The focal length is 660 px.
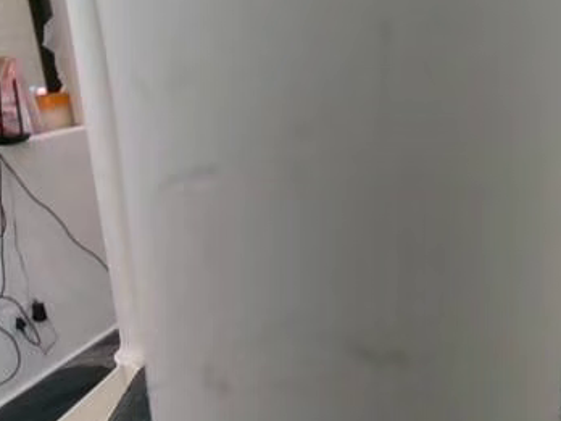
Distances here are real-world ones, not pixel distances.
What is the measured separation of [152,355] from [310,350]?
0.69 inches

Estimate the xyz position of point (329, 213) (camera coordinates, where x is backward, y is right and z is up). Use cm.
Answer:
(-5.3, 0.4, 0.0)

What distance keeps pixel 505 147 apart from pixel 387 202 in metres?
0.010

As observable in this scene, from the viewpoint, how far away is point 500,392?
5.7 cm

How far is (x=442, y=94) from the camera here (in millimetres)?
51

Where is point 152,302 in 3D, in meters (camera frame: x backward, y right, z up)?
(-0.062, -0.012, -0.009)

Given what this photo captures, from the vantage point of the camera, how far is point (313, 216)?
0.053 metres

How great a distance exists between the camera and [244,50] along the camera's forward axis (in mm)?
52

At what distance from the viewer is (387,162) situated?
5.2 centimetres

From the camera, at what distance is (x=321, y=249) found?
5.4 centimetres

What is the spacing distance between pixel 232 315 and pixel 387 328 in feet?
0.044

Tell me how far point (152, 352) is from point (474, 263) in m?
0.032

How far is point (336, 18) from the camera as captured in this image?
0.165ft

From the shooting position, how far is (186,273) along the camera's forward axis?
0.190 feet

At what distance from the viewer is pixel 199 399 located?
0.195ft

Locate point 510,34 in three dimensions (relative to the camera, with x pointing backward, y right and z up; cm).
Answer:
(-5.1, 1.7, 1.3)

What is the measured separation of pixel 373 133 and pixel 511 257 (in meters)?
0.016

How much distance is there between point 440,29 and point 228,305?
0.028 metres
